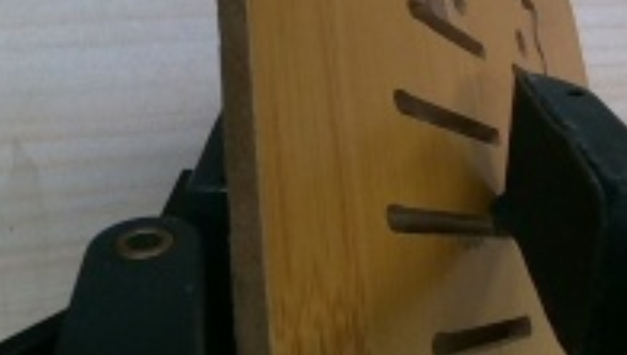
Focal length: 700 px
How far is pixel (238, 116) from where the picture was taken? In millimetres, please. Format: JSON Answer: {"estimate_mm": 64}
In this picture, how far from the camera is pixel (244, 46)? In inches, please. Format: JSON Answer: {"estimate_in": 2.5}
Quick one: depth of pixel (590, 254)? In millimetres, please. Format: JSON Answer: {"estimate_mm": 77}
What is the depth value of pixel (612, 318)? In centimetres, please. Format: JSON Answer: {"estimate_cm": 7.9}
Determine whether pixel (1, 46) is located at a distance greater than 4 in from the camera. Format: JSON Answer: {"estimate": true}
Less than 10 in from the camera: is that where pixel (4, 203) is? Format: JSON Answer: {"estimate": true}
